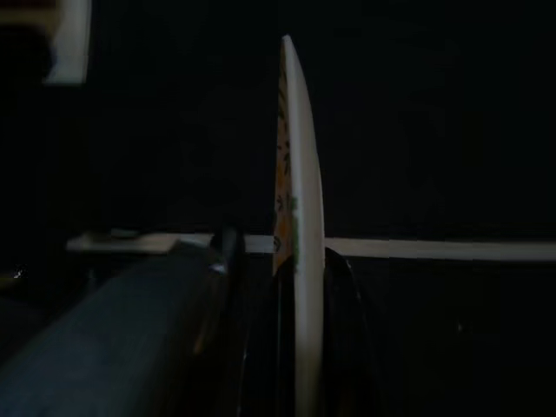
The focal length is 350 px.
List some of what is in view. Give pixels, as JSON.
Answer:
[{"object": "thin flat patterned disc", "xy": [290, 131]}]

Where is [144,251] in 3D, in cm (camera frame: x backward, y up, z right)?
(-60.6, -7.9, -23.4)

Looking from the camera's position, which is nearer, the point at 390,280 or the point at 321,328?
the point at 321,328

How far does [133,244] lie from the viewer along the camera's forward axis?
60.7 cm

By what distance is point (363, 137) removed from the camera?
2.064ft

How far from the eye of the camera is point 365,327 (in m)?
0.07

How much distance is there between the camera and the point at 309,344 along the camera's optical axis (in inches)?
2.76

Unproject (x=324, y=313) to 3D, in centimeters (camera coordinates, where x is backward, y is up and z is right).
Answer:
(-7.4, -2.3, 0.9)

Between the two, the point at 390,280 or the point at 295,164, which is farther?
the point at 390,280

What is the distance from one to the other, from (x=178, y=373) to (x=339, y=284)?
0.05 meters

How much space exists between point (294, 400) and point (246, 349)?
1.3 centimetres

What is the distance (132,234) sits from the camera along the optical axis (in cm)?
60.8

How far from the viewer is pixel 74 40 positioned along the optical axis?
641 millimetres

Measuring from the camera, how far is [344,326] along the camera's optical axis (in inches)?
2.70

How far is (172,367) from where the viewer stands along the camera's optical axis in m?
0.10

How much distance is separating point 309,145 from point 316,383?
0.05m
